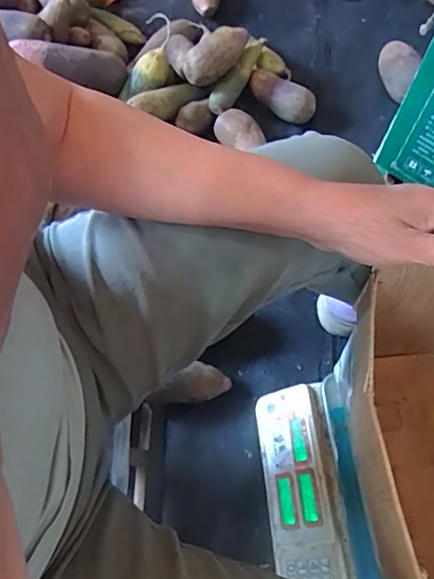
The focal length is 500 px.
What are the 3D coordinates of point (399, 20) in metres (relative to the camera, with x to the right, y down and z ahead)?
(0.381, -0.560, 1.014)

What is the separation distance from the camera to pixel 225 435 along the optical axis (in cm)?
74.1

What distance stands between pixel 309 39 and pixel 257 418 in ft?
2.615

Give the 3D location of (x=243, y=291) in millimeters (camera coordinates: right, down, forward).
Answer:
(21, 1, 400)

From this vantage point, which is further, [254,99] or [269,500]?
[254,99]

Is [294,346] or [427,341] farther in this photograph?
[294,346]

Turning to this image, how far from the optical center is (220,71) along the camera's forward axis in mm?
897

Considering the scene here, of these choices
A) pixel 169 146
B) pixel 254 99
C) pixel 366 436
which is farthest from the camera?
pixel 254 99

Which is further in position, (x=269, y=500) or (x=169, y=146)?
(x=269, y=500)

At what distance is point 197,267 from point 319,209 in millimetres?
120

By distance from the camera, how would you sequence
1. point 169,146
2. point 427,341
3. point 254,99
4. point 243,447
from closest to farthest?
point 169,146 → point 427,341 → point 243,447 → point 254,99

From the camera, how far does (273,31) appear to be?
1089mm

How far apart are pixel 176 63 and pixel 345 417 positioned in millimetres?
728

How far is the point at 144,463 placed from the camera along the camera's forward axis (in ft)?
2.347

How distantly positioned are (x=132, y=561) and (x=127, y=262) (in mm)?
219

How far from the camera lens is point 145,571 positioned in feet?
1.195

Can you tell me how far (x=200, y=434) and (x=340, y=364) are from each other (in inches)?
9.16

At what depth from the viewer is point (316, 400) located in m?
0.682

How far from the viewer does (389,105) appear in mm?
956

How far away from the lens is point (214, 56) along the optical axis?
0.879 metres

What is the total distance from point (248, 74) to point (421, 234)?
0.714 metres

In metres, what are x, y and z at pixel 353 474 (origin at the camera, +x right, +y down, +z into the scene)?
(0.162, 0.219, 0.605)

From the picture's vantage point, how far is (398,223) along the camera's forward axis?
0.981ft
